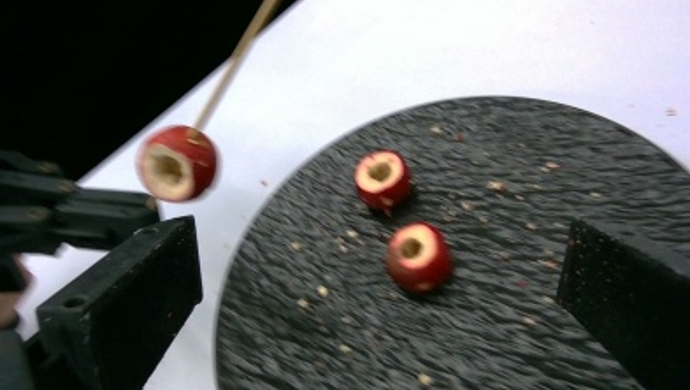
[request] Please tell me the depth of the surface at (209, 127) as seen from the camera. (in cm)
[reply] About 39.7 centimeters from the camera.
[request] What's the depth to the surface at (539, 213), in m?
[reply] I'd say 0.167 meters.
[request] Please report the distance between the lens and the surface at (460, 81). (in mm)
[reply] The depth is 270 millimeters.
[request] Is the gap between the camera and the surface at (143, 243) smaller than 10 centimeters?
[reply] yes
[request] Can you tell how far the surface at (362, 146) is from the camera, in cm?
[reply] It's 23.6 centimeters away.
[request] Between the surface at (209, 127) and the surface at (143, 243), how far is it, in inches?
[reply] Roughly 13.5 inches.
